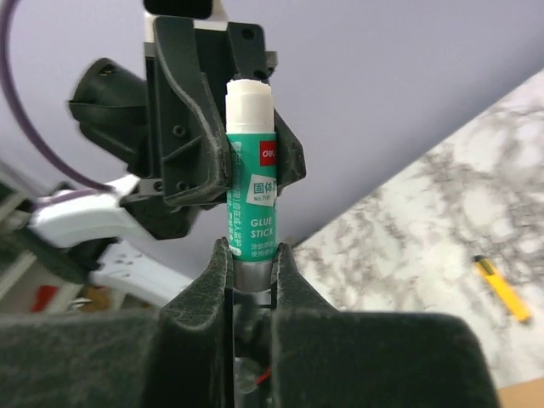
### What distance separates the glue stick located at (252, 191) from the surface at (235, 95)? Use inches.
1.3 in

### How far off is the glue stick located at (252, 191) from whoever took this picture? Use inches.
4.6 in

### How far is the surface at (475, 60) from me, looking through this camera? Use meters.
0.610 m

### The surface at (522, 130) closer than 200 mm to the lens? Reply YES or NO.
NO

